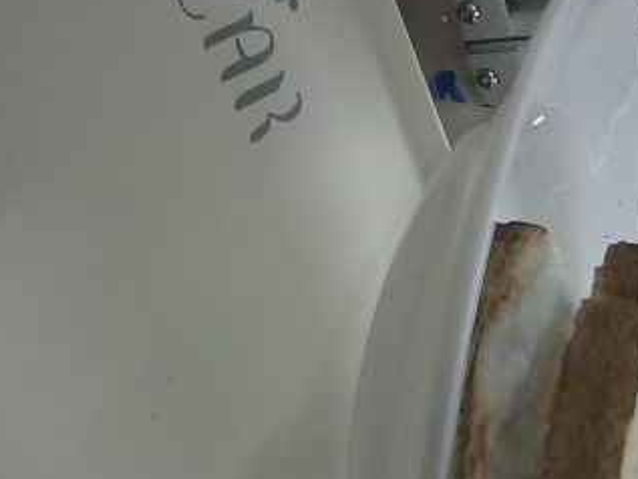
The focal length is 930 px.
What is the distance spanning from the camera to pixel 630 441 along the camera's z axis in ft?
0.554

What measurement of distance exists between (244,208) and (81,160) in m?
0.061

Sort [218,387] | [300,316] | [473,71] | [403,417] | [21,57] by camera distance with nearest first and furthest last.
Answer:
[403,417]
[21,57]
[218,387]
[300,316]
[473,71]

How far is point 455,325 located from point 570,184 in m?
0.111

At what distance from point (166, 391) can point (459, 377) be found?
0.372 feet

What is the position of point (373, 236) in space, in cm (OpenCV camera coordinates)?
(1.9, -0.1, 33.2)

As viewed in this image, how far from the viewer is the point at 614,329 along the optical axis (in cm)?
18.2

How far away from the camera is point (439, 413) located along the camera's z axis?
0.157 metres

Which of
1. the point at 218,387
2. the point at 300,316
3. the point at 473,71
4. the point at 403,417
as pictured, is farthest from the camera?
the point at 473,71

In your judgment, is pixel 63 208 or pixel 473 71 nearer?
pixel 63 208

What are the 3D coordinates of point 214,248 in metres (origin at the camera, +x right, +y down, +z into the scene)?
(-0.029, 0.002, 0.264)

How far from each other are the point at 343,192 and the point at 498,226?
138 mm

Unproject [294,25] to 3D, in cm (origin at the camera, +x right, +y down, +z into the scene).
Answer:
(-0.8, -6.8, 29.1)

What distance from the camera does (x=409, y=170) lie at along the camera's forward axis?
1.152 ft

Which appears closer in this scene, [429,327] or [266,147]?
[429,327]

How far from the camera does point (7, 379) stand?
210mm

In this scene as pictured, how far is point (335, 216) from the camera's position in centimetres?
31.3

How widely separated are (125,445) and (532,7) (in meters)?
0.239

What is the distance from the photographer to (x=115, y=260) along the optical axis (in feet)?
0.770

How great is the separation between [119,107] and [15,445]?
8.4 centimetres

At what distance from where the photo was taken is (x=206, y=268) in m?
0.262

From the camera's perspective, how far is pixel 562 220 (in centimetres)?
25.7

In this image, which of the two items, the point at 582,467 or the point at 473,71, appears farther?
the point at 473,71
